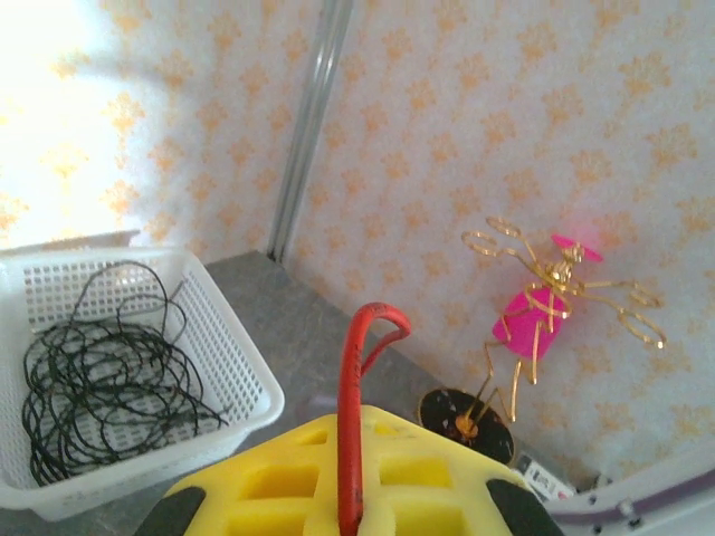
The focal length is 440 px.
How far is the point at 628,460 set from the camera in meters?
0.656

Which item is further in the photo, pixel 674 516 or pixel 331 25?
pixel 331 25

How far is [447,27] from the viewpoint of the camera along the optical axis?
2.172 feet

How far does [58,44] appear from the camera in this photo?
0.488m

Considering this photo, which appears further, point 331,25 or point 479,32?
point 331,25

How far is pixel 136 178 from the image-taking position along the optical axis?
64.6 cm

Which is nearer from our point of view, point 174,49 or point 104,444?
point 104,444

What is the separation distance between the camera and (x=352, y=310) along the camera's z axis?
0.914 m

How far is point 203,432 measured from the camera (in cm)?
53.0

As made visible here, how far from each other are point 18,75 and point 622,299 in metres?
0.795

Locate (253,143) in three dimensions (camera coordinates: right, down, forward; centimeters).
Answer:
(-17.7, -22.5, 78.5)

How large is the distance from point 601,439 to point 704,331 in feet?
0.731

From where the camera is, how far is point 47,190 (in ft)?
1.832

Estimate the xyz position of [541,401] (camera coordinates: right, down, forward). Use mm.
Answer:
(309, 216, 714)

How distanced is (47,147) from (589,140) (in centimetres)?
69.8

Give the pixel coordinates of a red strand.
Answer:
(355, 369)

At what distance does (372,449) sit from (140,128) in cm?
65.7

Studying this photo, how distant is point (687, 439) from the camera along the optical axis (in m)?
0.604
